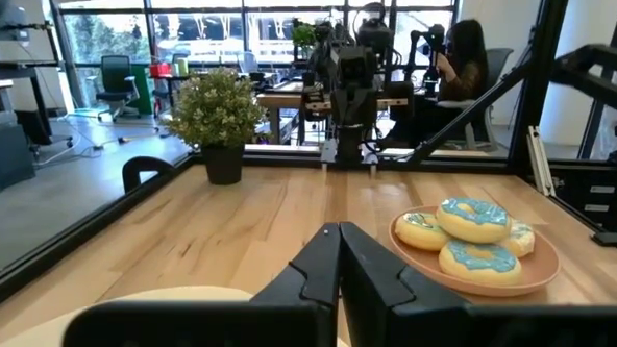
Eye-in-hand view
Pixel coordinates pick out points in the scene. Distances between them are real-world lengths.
Q1. Straight-line distance, pixel (62, 170) to pixel (170, 9)? Roughly is fine. Tell me briefly.
A1. About 220cm, straight-line.

Q2. Compare the depth of pixel (149, 184) and pixel (22, 45). Which is farther? Tell me briefly.
A2. Pixel (22, 45) sits farther back.

Q3. which one closer to camera, pixel (358, 98) or pixel (349, 237)? Tell me briefly.
A3. Closer: pixel (349, 237)

Q4. What's the z-distance of pixel (5, 297) from the camera? Roughly is fine. Tell me briefly.
A4. Approximately 35cm.

Q5. is pixel (62, 170) more distant from the lens than pixel (170, 9)
Reply YES or NO.
A5. NO

Q6. How far is pixel (5, 297) away from pixel (358, 98)? Roughly is fine. Tell me briefly.
A6. 50cm

